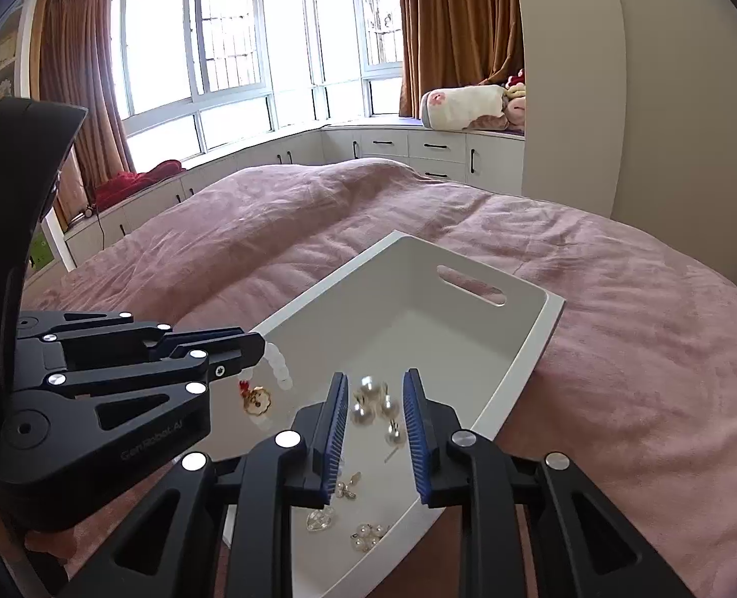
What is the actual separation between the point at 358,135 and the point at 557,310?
1.892m

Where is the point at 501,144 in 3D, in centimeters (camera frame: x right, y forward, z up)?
(62.9, 124.6, 74.2)

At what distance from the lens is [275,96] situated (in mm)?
2133

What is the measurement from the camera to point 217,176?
58.61 inches

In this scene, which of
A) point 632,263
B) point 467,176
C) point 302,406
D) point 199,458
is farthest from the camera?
point 467,176

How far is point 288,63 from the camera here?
206.4cm

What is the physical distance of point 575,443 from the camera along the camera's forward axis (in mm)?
200

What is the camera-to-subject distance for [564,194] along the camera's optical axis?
0.939 meters

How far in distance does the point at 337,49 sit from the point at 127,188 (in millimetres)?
2099

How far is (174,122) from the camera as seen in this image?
1603 mm

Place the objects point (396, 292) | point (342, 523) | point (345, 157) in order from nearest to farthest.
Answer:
point (342, 523)
point (396, 292)
point (345, 157)

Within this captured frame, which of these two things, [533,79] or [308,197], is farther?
[533,79]

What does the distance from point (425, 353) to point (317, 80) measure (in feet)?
9.698

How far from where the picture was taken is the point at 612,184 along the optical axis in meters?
0.789

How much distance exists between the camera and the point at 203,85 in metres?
1.623

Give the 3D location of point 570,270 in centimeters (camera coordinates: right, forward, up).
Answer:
(29.7, 38.5, 4.2)

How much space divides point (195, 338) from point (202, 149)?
2.355m

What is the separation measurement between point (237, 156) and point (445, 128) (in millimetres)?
1159

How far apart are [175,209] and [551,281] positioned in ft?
3.641

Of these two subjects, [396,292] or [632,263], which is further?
[632,263]

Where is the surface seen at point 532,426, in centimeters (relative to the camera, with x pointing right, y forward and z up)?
(14.3, 22.7, -11.2)

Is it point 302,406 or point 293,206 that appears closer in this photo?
point 302,406

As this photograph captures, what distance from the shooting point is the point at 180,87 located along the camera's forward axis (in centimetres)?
150.6
